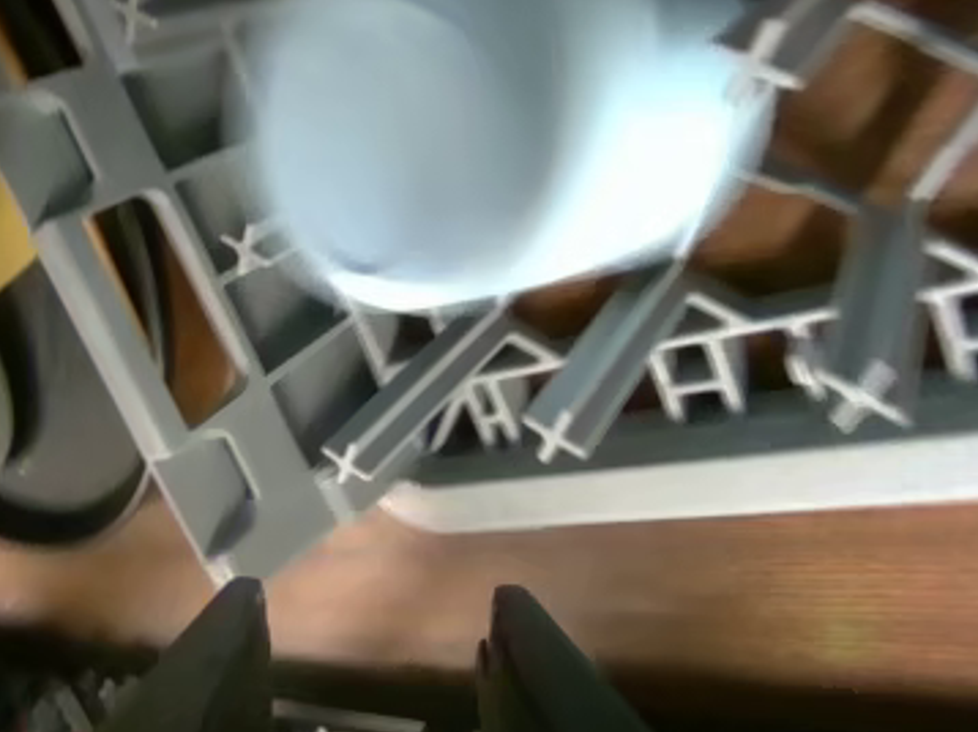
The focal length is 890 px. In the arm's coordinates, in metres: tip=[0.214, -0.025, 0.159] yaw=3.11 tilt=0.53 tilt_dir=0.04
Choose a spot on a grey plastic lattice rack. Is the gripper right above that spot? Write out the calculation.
Grey plastic lattice rack: at (968, 449)
Spot straight below the gripper: (706, 189)
Error right in the picture ≈ 0.067 m
Error up in the picture ≈ -0.041 m
Picture right, in the arm's axes = (cos(yaw), sin(yaw)) = (cos(3.11), sin(3.11)) = (-1.000, 0.032)
Picture up, in the arm's axes = (-sin(yaw), cos(yaw)) = (-0.032, -1.000)
Move = error right * picture right + error up * picture up = 0.067 * (-1.000, 0.032) + (-0.041) * (-0.032, -1.000) = (-0.066, 0.043) m
New position = tip + move = (0.214, -0.025) + (-0.066, 0.043) = (0.148, 0.018) m
Distance to move = sqrt((-0.066)^2 + 0.043^2) = 0.079 m
Lined up (within 0.02 m)? 0.079 >= 0.02, so no
